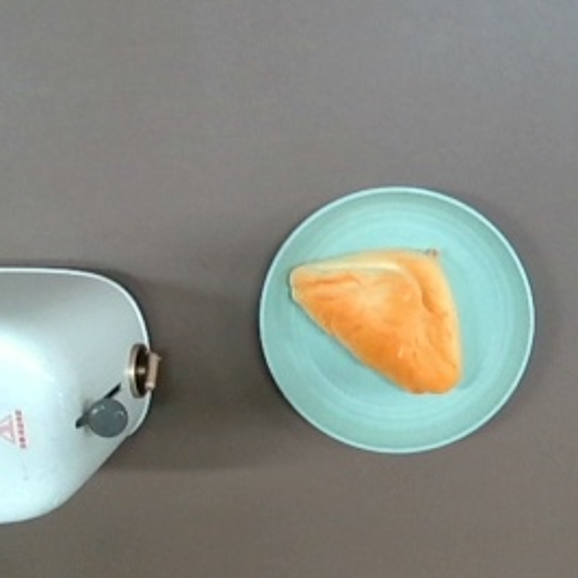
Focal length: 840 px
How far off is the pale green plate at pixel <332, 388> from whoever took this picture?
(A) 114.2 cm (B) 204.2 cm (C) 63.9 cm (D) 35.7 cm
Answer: C
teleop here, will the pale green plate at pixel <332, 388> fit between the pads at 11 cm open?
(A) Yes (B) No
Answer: B
